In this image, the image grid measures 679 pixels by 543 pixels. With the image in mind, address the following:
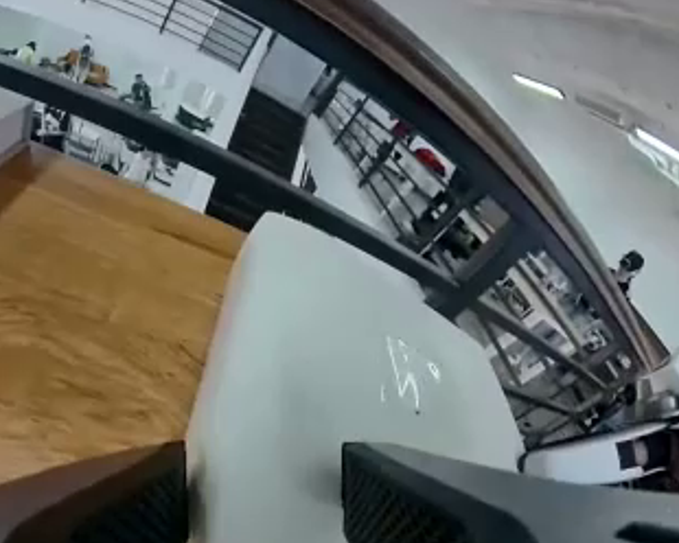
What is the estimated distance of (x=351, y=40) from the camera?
0.298 meters

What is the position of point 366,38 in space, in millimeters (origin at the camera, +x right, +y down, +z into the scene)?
(35, -232, 298)

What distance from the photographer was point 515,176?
43.8 cm

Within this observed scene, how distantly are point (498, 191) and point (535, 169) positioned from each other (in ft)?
0.208

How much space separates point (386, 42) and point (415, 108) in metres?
0.082

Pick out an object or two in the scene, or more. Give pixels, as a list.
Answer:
- board [340, 390]

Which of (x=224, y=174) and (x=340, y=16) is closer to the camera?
(x=340, y=16)

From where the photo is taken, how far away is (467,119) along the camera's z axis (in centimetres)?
37.7

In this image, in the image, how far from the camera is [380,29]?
29.8 centimetres

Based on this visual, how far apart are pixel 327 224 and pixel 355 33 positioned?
240 mm

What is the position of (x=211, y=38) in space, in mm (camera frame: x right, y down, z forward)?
(-2036, -4114, 4788)

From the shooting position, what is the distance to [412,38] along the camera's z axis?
316 millimetres

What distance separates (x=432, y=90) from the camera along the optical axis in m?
0.348

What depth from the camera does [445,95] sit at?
13.95 inches

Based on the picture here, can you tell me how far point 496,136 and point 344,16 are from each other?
23.4 centimetres

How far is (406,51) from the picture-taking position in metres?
0.317
